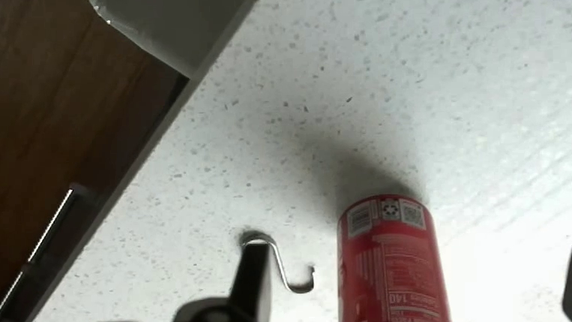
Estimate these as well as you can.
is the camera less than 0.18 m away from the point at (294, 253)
no
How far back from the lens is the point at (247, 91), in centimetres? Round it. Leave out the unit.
31
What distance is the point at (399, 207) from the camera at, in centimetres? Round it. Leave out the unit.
34
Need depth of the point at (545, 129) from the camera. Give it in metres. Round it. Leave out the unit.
0.32
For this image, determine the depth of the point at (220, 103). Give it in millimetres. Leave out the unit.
318
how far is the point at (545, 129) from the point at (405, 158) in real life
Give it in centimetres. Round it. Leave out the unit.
8
